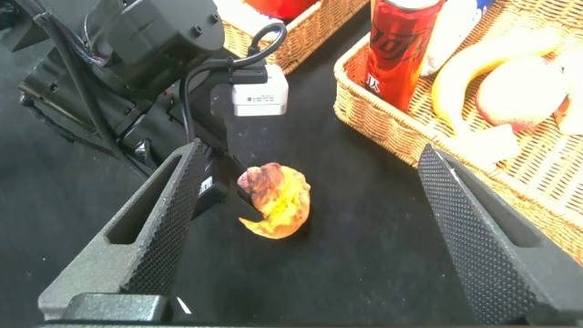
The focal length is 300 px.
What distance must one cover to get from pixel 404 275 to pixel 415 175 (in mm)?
109

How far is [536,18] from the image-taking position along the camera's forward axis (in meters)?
0.404

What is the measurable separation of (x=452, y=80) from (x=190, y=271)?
1.168 ft

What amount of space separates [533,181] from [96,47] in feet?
1.291

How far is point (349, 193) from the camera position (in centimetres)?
32.6

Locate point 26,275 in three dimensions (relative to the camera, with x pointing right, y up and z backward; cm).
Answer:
(-29.5, -12.2, -32.9)

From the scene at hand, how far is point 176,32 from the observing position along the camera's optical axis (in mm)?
149

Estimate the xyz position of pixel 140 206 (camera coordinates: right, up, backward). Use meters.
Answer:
(-0.046, -0.012, -0.091)

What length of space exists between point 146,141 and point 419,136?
0.786ft

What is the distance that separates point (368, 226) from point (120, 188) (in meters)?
0.301

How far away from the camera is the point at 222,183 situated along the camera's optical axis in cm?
22.3

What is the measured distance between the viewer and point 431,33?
0.257 metres

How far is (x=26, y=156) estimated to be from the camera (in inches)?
16.19

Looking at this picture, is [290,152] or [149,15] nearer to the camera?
[149,15]

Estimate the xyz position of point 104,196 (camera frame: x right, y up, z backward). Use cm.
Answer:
(-23.0, -3.6, -36.5)

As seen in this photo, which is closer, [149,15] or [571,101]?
[149,15]

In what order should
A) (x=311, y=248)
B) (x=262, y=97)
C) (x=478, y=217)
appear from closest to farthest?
(x=478, y=217), (x=262, y=97), (x=311, y=248)

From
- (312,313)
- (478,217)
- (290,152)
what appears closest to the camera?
(478,217)

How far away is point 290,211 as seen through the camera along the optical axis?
28.0 cm

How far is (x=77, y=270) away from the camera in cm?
7.2

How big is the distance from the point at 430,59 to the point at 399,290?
26.7cm

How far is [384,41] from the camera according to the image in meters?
0.262

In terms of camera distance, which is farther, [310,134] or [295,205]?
[310,134]
